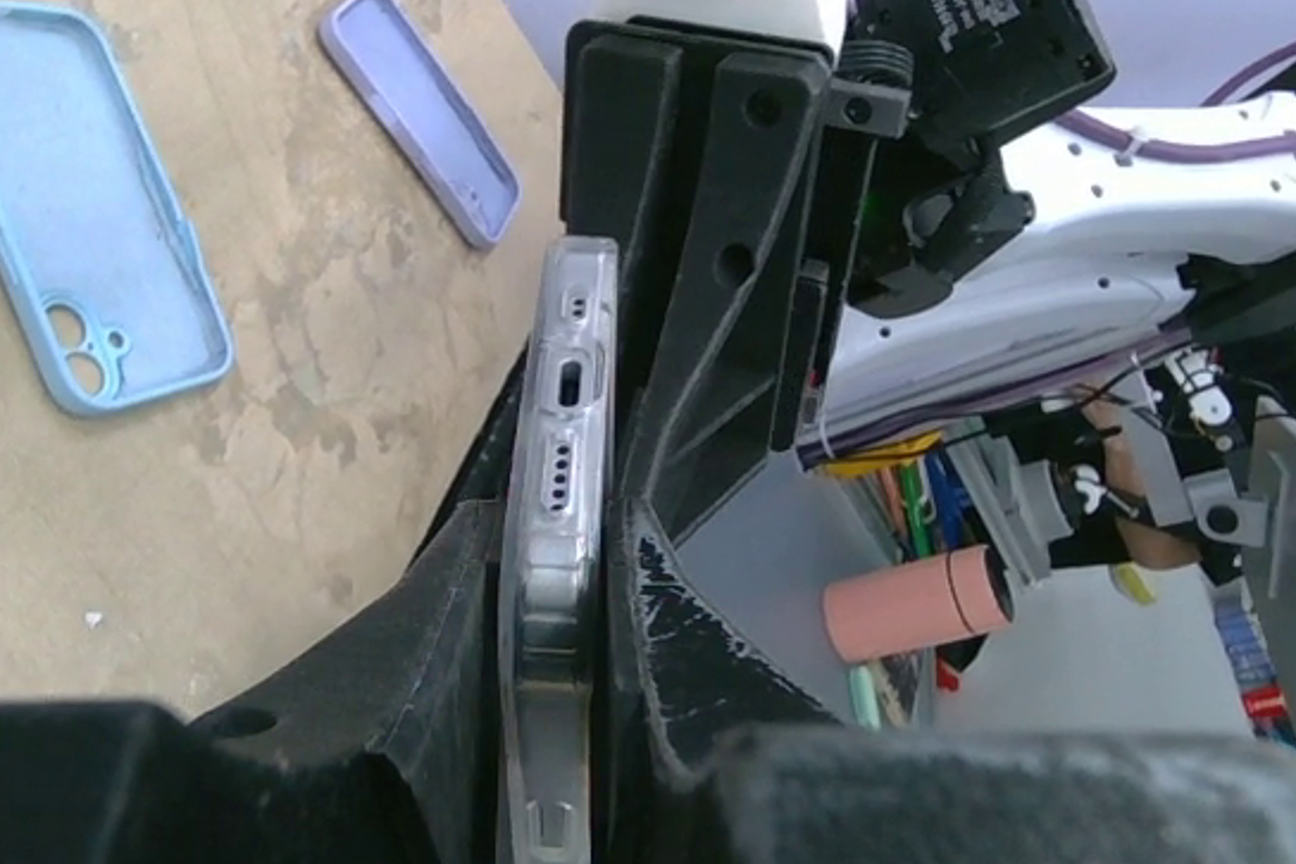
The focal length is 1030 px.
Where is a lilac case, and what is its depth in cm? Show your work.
Position in the image: (379, 51)
Edge pixels: (343, 3), (506, 226)
Span in the image = √((506 - 343)² + (226 - 3)²) = 276 px
True span ≈ 15.3 cm
Depth = focal length · true span / span in the image = 1030 · 15.3 / 276 = 57.1 cm
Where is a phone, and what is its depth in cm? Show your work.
Position in the image: (546, 622)
Edge pixels: (500, 568), (595, 573)
Span in the image = √((595 - 500)² + (573 - 568)²) = 95 px
True span ≈ 1.0 cm
Depth = focal length · true span / span in the image = 1030 · 1.0 / 95 = 10.8 cm
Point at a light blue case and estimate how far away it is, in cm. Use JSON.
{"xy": [15, 67], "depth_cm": 36.6}
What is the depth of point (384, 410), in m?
0.475
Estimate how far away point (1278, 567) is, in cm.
74.7
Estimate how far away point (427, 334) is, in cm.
52.4
